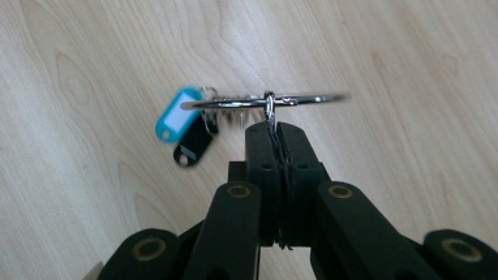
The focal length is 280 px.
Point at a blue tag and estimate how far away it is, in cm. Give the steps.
Location: (174, 124)
Opposite edges: (163, 139), (197, 90)
Apparent span = √((197 − 163)² + (139 − 90)²) = 60 px
Real span ≈ 4.7 cm
Distance from the camera = focal length × real span / apparent span = 280 × 4.7 / 60 = 21.9 cm
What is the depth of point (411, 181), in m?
0.234
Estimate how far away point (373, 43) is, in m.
0.236
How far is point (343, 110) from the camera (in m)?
0.231
